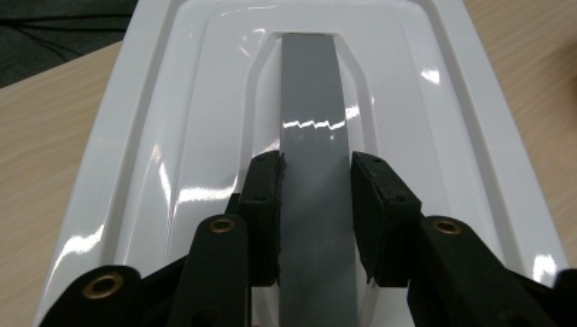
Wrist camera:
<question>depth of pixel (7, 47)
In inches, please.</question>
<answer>46.4 in</answer>
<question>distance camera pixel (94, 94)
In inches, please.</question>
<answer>11.6 in</answer>
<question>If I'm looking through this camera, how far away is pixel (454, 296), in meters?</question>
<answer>0.053 m</answer>
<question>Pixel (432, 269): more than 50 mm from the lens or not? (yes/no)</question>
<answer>yes</answer>
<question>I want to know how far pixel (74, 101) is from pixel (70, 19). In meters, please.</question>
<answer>1.298 m</answer>
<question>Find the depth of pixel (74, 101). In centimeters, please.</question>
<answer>29.0 cm</answer>
